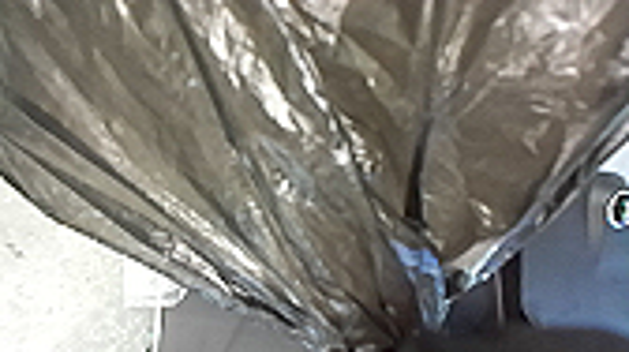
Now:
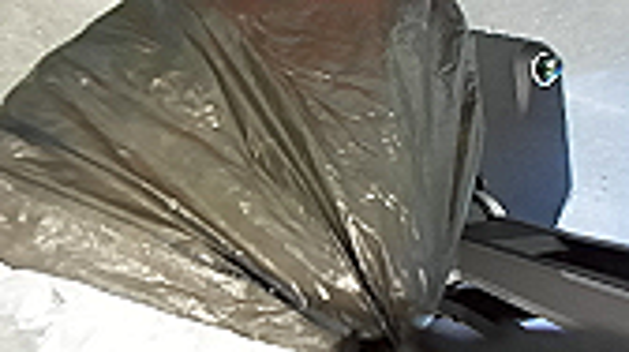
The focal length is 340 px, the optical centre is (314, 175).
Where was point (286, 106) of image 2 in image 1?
out of view
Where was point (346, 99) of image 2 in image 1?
out of view
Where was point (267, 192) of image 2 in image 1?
out of view
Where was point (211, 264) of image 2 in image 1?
out of view
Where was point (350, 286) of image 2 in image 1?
out of view
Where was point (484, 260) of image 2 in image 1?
out of view
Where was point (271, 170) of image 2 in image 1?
out of view
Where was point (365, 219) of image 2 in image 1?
out of view
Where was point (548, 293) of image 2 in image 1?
out of view
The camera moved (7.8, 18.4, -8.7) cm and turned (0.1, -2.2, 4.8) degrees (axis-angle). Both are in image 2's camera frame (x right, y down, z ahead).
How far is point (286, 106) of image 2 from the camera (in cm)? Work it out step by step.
Same point in image 1: out of view, so can't triangulate
Depth ≈ 14.7 cm
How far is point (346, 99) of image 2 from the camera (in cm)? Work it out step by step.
Same point in image 1: out of view, so can't triangulate
Depth ≈ 14.7 cm
